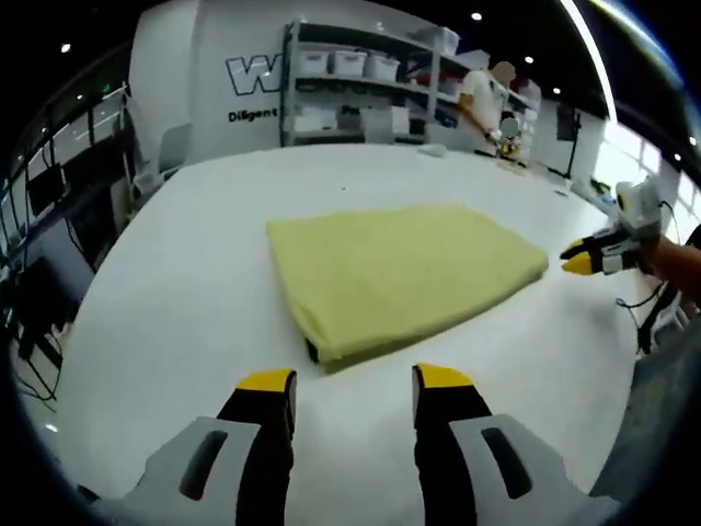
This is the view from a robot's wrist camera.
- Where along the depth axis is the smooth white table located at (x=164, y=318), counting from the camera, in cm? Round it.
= 17
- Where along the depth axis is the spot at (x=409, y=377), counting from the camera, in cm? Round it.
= 15
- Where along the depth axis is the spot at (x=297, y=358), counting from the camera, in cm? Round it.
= 16
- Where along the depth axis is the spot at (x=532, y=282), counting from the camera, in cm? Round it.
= 25
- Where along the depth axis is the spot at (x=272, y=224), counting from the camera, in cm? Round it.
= 30
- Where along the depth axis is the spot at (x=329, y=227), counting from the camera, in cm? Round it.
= 31
